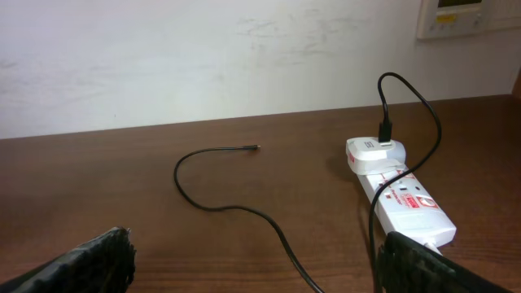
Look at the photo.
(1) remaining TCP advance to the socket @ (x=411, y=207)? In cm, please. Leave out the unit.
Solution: 16.8
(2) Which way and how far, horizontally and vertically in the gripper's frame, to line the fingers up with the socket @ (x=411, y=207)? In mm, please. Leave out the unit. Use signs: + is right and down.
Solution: [170, 113]
